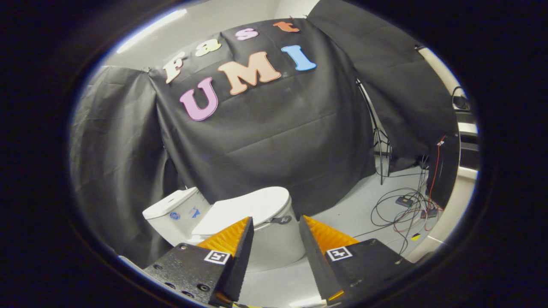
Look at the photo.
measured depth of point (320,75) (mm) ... 714
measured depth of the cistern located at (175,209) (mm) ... 327
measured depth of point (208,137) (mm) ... 788
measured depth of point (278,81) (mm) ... 736
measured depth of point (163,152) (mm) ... 656
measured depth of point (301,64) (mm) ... 700
